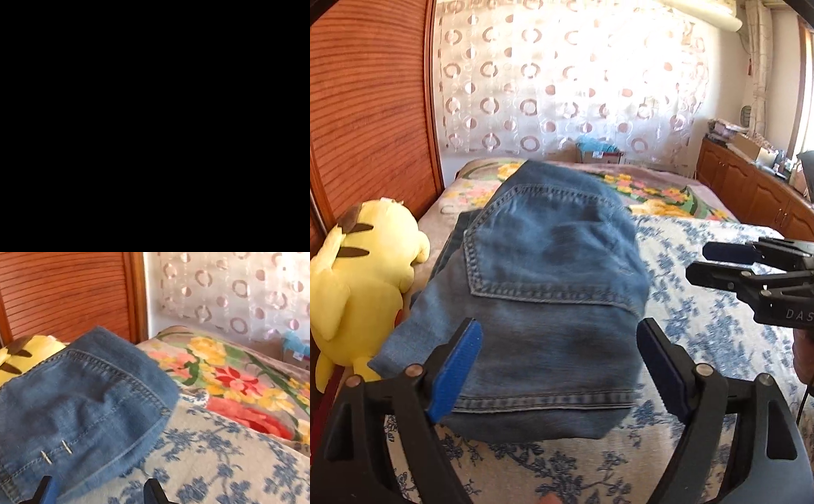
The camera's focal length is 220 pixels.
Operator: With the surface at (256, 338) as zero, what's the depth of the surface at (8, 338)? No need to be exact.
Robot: Roughly -110 centimetres.
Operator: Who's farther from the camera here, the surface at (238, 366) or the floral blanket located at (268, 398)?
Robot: The surface at (238, 366).
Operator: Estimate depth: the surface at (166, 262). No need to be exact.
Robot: Roughly 187 centimetres.
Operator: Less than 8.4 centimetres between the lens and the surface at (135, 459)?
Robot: No.
